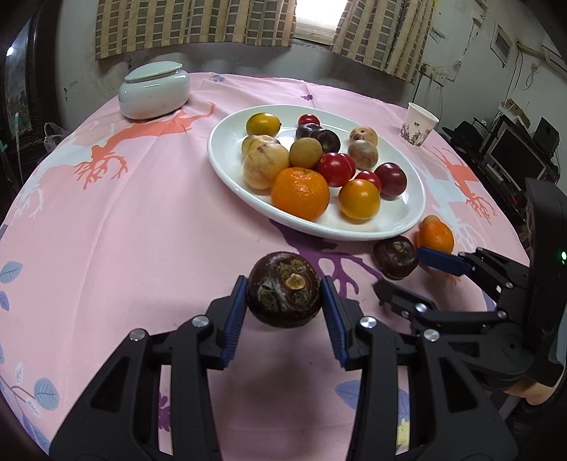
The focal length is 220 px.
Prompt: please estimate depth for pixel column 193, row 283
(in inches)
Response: ~5.6 inches

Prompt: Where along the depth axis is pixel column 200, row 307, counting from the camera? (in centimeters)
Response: ~13.2 centimeters

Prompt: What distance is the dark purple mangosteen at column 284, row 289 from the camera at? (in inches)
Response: ~4.1 inches

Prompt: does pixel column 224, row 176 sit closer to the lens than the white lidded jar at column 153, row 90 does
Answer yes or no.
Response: yes

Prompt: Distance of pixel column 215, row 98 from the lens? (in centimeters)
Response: ~34.8 centimeters

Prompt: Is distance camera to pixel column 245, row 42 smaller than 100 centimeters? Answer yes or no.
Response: yes

